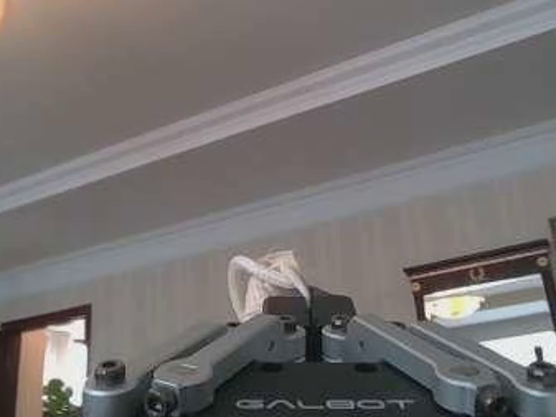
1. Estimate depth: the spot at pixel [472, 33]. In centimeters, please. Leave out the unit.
265
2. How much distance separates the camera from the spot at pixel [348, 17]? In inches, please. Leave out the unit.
100
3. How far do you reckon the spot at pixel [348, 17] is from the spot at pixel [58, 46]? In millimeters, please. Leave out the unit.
1176
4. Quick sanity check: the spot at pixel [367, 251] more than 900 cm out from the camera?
no
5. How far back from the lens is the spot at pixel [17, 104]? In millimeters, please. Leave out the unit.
2947
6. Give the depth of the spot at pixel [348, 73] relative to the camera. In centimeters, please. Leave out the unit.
289
